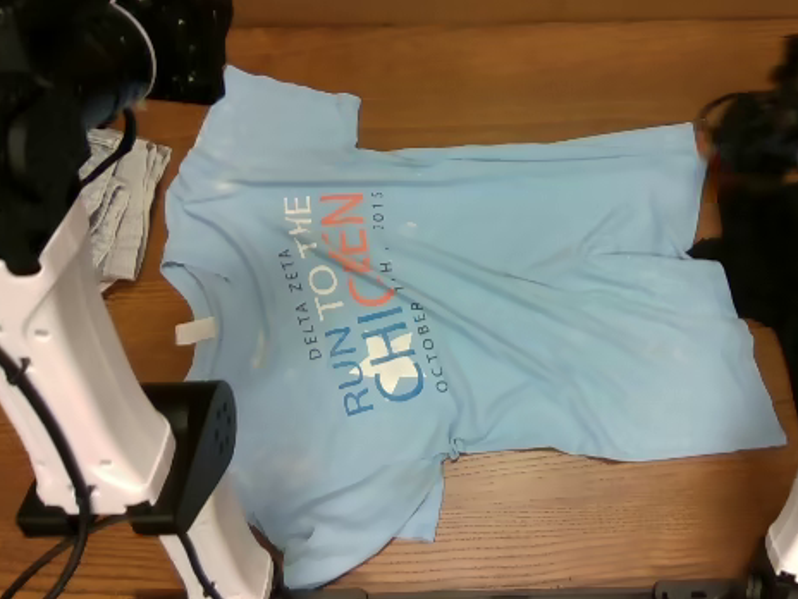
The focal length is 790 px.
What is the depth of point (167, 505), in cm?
44.1
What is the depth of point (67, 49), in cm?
37.2
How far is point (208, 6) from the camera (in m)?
0.43
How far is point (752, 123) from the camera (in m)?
0.89
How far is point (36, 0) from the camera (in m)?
0.34
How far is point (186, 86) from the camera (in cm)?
45.2
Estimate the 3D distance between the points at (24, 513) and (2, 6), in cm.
27.3
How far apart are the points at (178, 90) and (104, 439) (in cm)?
20.0
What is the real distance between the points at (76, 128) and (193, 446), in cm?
20.9
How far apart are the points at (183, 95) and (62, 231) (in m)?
0.14
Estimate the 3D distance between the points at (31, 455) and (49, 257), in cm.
13.2
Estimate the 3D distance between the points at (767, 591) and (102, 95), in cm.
64.6
